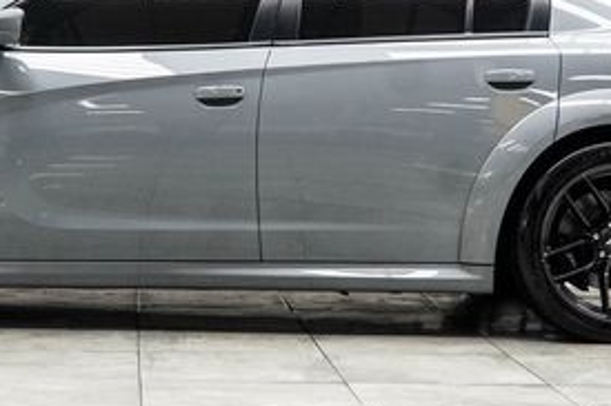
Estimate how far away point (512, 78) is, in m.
5.48
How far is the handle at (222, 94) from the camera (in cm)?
549.7
